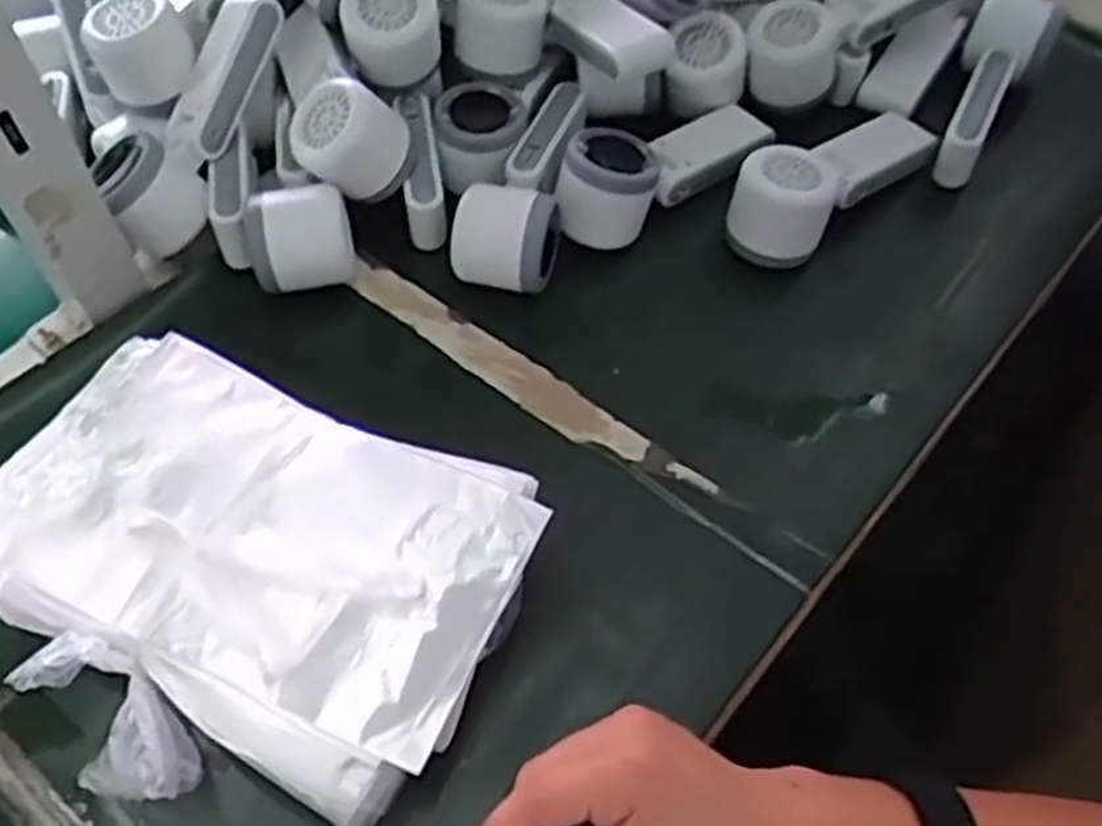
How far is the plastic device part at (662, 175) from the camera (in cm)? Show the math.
Edges: (562, 231), (740, 107)
Actual size ~ 13.9 cm
Size in the image = sqrt((740 - 562)**2 + (231 - 107)**2) = 217 px
Focal length ~ 1000 px
Distance from the camera = focal length * actual size / size in the image = 1000 * 13.9 / 217 = 64.1 cm
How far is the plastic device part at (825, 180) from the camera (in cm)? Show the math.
Edges: (732, 250), (898, 115)
Actual size ~ 13.3 cm
Size in the image = sqrt((898 - 732)**2 + (250 - 115)**2) = 214 px
Distance from the camera = focal length * actual size / size in the image = 1000 * 13.3 / 214 = 62.1 cm
